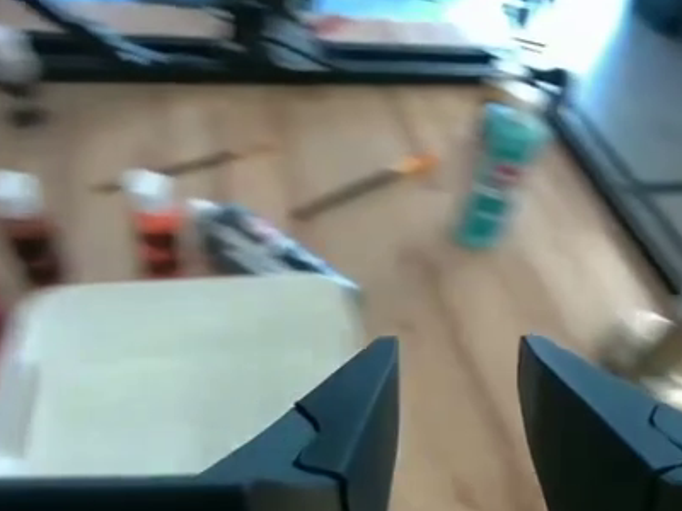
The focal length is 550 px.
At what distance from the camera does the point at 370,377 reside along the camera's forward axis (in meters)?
0.084

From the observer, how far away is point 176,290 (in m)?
0.376

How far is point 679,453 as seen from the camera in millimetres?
57

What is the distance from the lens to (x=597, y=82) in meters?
2.509

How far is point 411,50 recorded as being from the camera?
755 mm

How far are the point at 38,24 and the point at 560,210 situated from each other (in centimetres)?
62.9

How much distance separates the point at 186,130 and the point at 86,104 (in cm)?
10.7

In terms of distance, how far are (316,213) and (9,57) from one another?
29.3 cm

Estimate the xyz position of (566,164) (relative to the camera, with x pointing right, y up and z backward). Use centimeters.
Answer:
(27.5, 11.2, -65.0)

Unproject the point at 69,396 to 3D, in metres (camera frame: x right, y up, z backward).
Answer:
(-0.181, -0.095, -0.398)

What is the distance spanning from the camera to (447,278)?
1.667 ft

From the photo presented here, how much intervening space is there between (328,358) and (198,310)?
0.330 feet

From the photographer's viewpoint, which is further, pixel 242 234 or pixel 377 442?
pixel 242 234

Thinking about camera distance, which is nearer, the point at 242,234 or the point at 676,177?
the point at 242,234

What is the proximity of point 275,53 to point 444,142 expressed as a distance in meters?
0.224

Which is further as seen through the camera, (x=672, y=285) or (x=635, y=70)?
(x=635, y=70)

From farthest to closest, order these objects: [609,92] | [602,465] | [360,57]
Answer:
[609,92]
[360,57]
[602,465]

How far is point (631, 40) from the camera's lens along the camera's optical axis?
2.884 metres

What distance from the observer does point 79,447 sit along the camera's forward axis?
377mm

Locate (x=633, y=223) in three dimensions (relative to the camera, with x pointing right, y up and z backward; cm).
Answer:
(31.8, 3.5, -56.8)

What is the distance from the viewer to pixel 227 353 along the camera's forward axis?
1.409ft

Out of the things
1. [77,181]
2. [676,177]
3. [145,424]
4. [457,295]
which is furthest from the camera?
[676,177]

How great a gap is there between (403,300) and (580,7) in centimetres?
326.9
